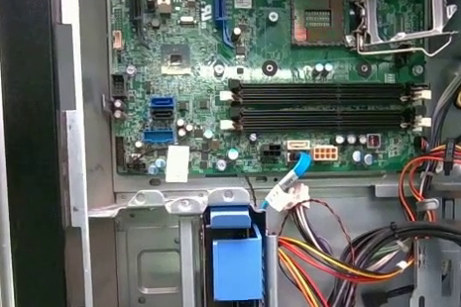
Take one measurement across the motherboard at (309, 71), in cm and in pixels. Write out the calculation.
Real size ≈ 24.2 cm
Opposite edges: (111, 71), (423, 71)
Size in the image = 423 − 111 = 312 px
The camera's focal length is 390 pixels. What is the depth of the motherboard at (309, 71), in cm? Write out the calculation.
Distance = focal length × real size / size in the image = 390 × 24.2 / 312 = 30.2 cm
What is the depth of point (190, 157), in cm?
30.0
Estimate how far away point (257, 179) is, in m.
0.32
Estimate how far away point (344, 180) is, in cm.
31.9
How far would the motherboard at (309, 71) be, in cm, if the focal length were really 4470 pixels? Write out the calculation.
Distance = focal length × real size / size in the image = 4470 × 24.2 / 312 = 346.7 cm
